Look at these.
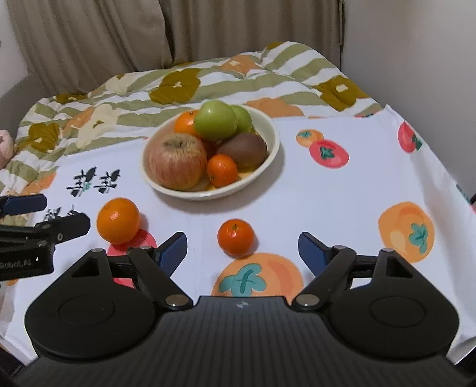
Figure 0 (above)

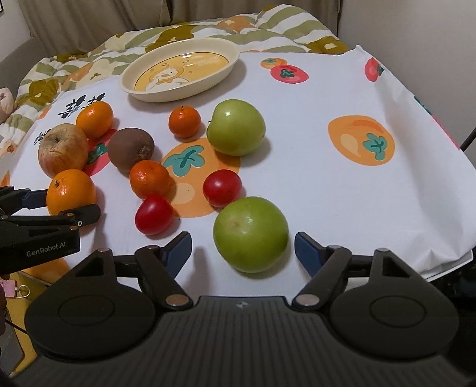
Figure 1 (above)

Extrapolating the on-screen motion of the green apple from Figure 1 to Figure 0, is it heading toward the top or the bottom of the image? the top
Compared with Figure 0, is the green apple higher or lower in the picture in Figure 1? lower
